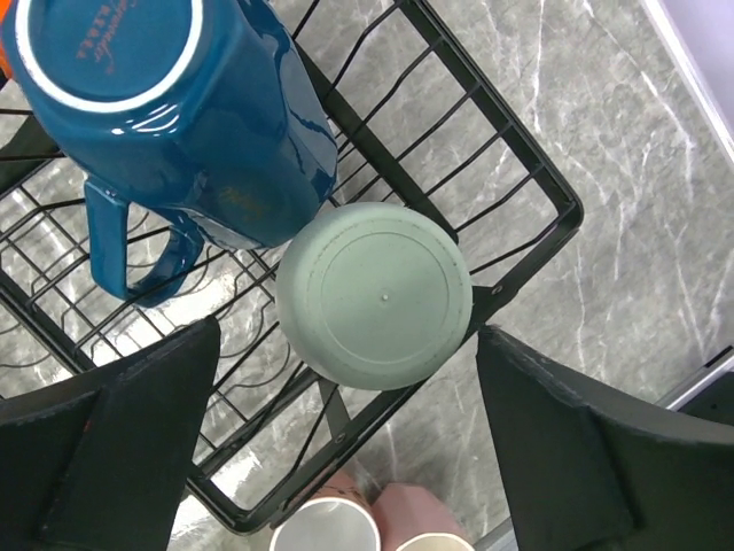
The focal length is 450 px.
1. Which is further into the scene, point x=312, y=133 or point x=28, y=263?
Point x=28, y=263
2. Point x=458, y=532 and the pale green cup at x=375, y=293: which is further from the camera?
Point x=458, y=532
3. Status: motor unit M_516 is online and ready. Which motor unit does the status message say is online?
M_516
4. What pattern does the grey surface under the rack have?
It has a marble-like pattern with pale, irregular veins.
5. the depth at the blue cup at x=173, y=115? (in cm)
10.8 centimeters
6. What's the range from the camera to point x=538, y=45? (in cm)
46.3 centimeters
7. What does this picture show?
A gripper's two dark jaws reach around a pale green upturned cup beside a blue mug in a black wire rack, with more cups below on a grey marbled surface.
